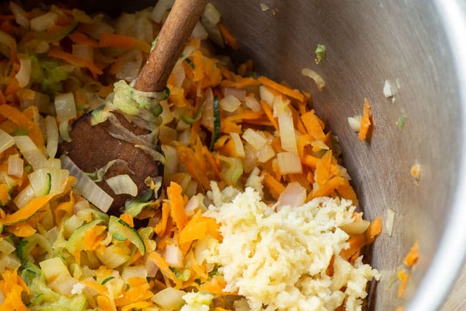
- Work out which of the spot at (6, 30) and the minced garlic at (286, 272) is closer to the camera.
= minced garlic at (286, 272)
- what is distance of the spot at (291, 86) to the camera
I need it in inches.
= 15.7
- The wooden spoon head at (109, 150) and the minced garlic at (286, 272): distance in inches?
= 2.8
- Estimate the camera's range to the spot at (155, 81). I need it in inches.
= 14.7
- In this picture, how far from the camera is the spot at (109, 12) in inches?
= 16.6
